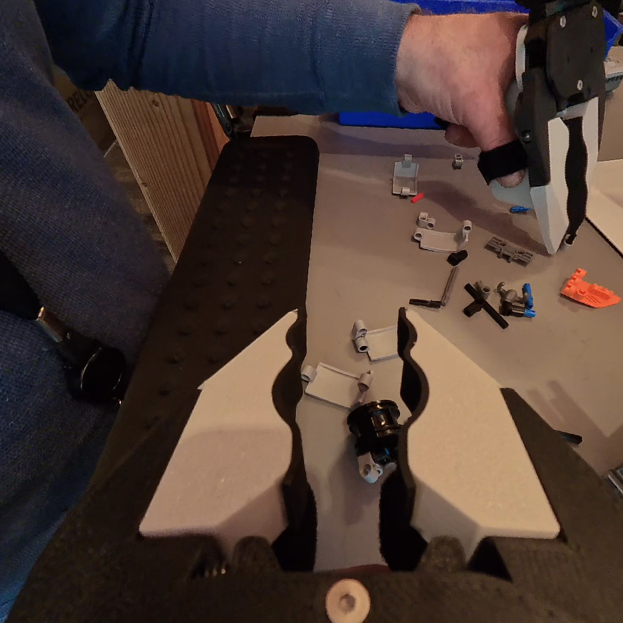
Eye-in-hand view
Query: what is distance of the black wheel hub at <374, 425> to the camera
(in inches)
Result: 7.3 inches
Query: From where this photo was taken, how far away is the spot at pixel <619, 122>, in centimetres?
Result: 44.7 centimetres
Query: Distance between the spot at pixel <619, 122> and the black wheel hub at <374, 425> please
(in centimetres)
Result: 53.0 centimetres
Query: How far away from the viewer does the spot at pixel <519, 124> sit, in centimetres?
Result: 25.0 centimetres
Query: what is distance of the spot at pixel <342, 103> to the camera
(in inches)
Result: 12.7 inches
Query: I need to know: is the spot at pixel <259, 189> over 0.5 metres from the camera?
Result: No
